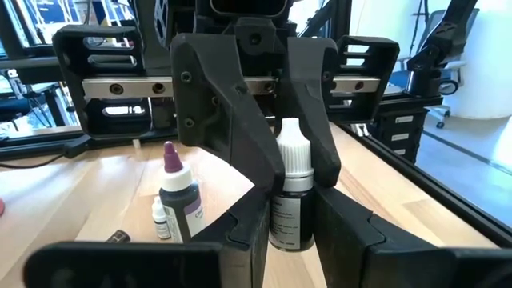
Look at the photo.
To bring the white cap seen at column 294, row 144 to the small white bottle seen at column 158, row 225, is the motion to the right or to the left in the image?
left
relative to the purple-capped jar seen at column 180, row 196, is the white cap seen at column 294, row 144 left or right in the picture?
right
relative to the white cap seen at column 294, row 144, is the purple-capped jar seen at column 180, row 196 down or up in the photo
down
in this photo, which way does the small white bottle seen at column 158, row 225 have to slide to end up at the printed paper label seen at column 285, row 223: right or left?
right
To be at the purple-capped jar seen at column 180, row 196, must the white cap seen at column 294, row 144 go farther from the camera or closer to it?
farther
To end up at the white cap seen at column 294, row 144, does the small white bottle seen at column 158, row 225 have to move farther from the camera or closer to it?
closer
